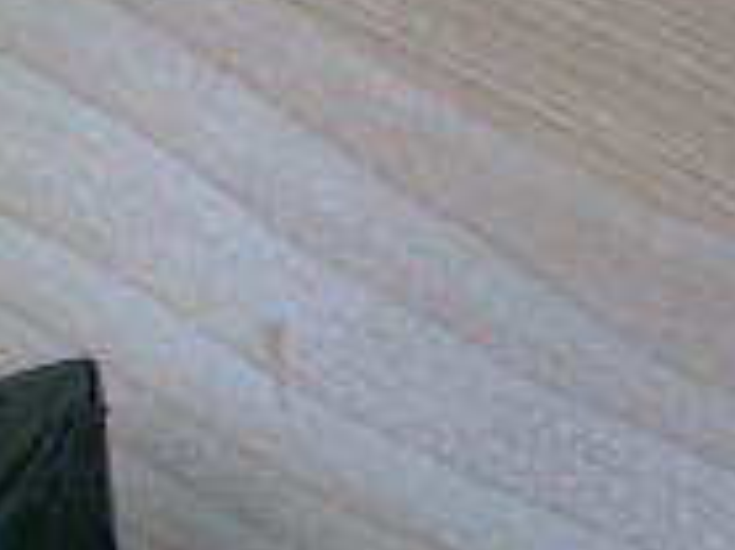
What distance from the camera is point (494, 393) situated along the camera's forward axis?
0.113 m

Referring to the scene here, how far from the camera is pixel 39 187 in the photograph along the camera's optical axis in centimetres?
12.8

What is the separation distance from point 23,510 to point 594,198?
0.244ft

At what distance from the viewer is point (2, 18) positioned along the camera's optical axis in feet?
0.468

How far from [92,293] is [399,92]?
1.64 inches

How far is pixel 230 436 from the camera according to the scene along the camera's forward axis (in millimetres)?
111

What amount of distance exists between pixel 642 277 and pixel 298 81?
0.046 meters

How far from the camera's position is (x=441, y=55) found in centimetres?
13.7

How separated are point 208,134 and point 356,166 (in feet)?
0.057

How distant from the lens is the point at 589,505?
0.106m

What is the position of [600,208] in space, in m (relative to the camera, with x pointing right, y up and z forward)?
(0.025, 0.007, 0.124)

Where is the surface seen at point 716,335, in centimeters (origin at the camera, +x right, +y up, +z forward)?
(3.6, -0.6, 11.5)

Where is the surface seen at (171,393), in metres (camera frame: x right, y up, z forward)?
(-0.019, -0.012, 0.114)

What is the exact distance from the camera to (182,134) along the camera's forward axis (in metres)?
0.132

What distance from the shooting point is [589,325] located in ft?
0.382

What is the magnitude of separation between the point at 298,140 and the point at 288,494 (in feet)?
0.139

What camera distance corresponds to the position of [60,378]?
0.283 feet
